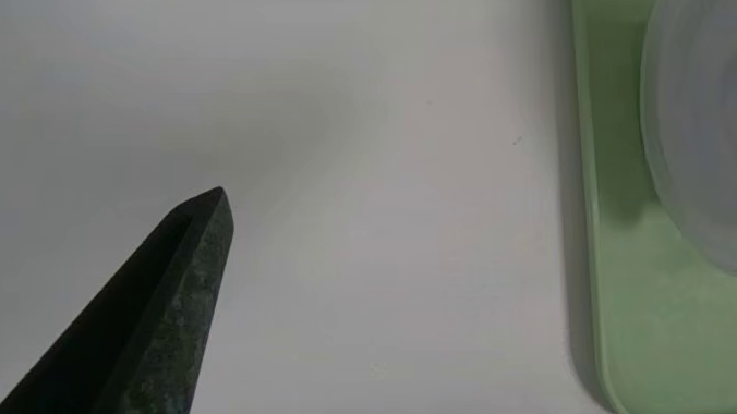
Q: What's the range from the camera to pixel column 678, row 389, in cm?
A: It's 26 cm away.
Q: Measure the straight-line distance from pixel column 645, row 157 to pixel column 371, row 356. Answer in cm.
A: Estimated: 13 cm.
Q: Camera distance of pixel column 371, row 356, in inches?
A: Around 10 in.
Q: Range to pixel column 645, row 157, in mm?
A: Looks like 258 mm.
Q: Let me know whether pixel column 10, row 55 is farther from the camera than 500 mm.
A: No
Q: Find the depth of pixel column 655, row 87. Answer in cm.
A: 24 cm or so.
